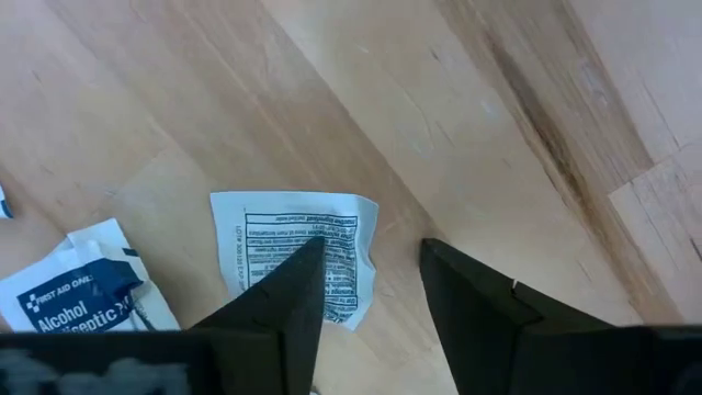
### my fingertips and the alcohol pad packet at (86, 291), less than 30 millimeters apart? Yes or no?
no

